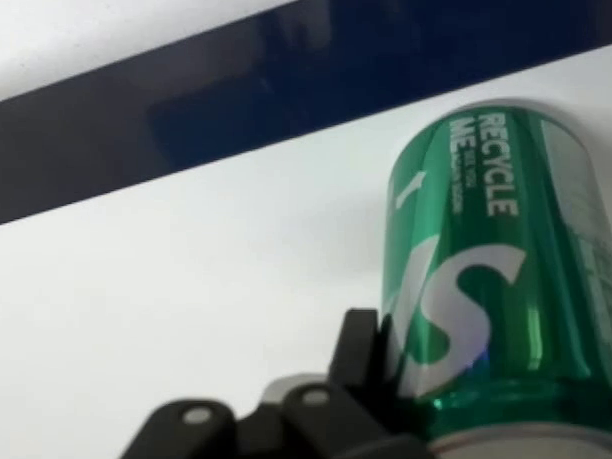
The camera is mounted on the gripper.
### I'd like the distance from the camera to the green can seen at (502, 231). No need to be exact.
The photo places the green can seen at (502, 231) at a depth of 149 mm.

### How long would a straight line from the spot at pixel (416, 4) to the green can seen at (502, 231) be? No need to be exact.
Going straight from the spot at pixel (416, 4) to the green can seen at (502, 231) covers 104 mm.

### depth check: the spot at pixel (250, 354) vs the spot at pixel (244, 166), which is farther
Between the spot at pixel (244, 166) and the spot at pixel (250, 354), the one that lies farther from the camera is the spot at pixel (250, 354).

### How far away from the viewer does the spot at pixel (410, 214) sit? No need to be exact.
From the viewpoint of this photo, the spot at pixel (410, 214) is 170 mm away.

### Distance of the spot at pixel (376, 252) from the lens? No need to be exact.
From the viewpoint of this photo, the spot at pixel (376, 252) is 230 mm away.

### camera to the spot at pixel (169, 128) distance pls
No need to be exact.
From the viewpoint of this photo, the spot at pixel (169, 128) is 230 mm away.

